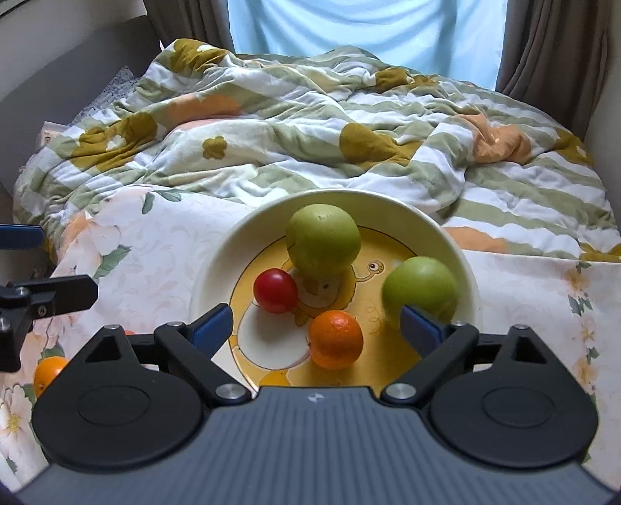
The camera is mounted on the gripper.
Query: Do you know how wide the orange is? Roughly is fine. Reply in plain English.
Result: It's about 32 millimetres across.
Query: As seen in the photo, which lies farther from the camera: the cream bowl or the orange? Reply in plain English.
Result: The more distant is the cream bowl.
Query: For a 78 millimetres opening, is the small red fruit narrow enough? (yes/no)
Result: Yes.
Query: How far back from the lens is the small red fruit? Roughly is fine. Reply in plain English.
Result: The depth is 193 millimetres.
